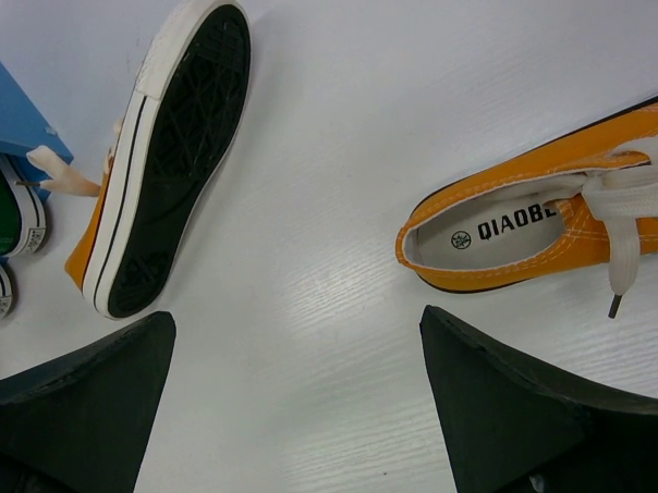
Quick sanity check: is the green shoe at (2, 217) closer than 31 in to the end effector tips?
yep
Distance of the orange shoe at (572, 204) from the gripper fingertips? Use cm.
roughly 14.8 cm
